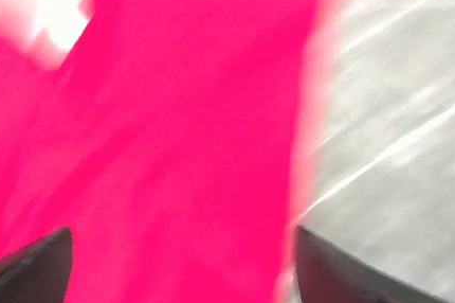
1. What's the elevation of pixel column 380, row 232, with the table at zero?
0.0 centimetres
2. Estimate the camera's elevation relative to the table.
29.9 centimetres
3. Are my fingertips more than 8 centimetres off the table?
Yep
